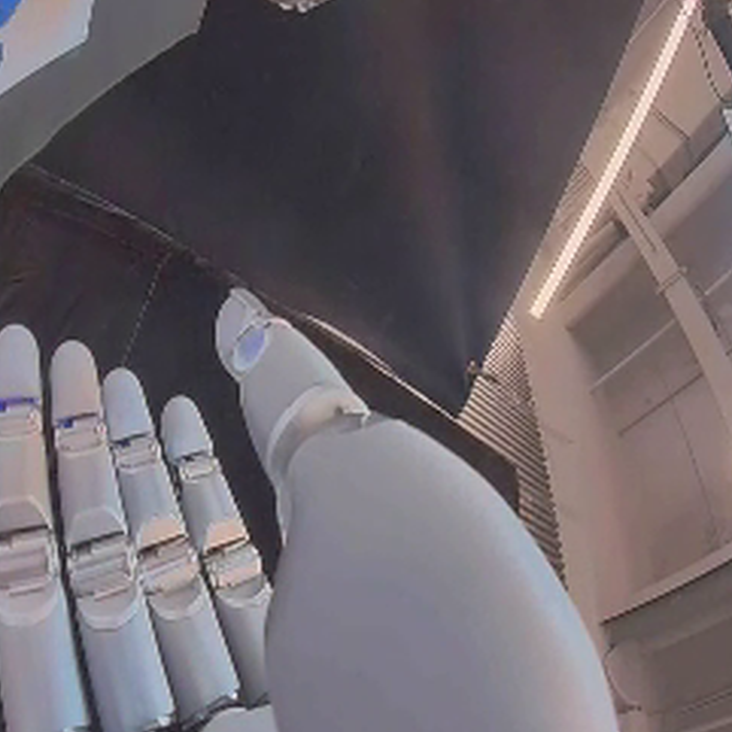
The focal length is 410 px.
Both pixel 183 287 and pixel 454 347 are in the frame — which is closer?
pixel 183 287

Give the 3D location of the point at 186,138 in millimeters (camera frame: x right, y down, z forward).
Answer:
(-377, -415, 809)

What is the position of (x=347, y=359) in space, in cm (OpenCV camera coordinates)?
(-4.5, -1.2, 101.1)

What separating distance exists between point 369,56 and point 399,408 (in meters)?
0.668

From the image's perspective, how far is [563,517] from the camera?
1613 millimetres

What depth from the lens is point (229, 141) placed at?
2.733 feet

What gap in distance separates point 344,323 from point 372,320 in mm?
71

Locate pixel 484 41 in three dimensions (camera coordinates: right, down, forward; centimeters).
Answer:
(28.7, -62.3, 86.9)

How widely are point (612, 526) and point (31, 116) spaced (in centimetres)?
242.6

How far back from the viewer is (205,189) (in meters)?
0.859

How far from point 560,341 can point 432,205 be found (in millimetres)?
1956

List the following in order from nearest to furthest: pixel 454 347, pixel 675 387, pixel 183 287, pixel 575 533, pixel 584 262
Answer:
pixel 183 287, pixel 454 347, pixel 575 533, pixel 675 387, pixel 584 262

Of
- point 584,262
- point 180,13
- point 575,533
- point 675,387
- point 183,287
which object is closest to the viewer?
point 180,13

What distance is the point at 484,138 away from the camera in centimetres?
95.3

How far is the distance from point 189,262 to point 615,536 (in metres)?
2.187

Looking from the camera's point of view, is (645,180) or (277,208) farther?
(645,180)

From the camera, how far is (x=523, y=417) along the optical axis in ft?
5.798

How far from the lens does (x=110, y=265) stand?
0.794 meters

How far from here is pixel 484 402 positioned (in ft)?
5.275

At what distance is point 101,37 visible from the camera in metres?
0.312

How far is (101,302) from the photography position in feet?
2.463

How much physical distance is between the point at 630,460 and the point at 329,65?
2447 mm
